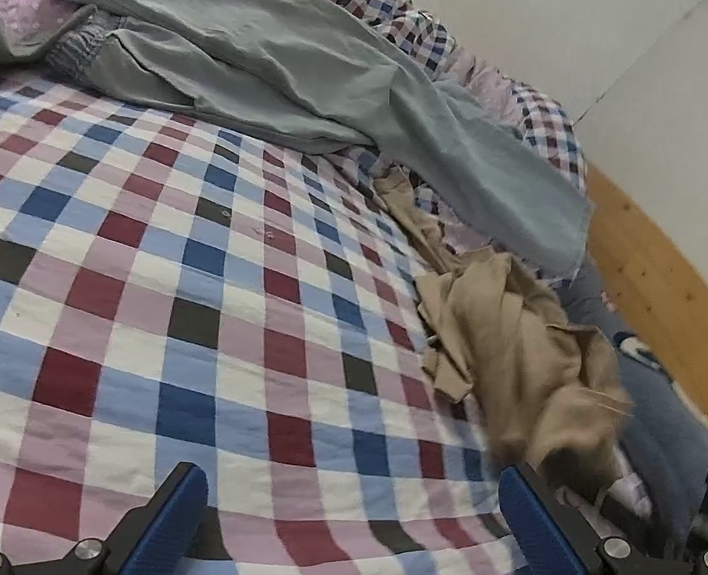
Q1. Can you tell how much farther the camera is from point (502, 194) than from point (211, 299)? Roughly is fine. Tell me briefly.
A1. It's 436 millimeters farther away.

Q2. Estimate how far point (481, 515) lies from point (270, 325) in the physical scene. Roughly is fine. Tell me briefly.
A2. Close to 182 millimeters.

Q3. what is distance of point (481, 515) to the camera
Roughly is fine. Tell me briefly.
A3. It's 215 millimeters away.

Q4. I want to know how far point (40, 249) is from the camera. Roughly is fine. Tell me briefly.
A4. Looks like 140 millimeters.

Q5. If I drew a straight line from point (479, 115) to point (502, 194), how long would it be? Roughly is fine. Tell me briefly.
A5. approx 172 millimeters

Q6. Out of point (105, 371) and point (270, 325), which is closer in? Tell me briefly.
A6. Going with point (105, 371).

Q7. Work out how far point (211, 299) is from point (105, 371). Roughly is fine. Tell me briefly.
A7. Just about 72 millimeters.

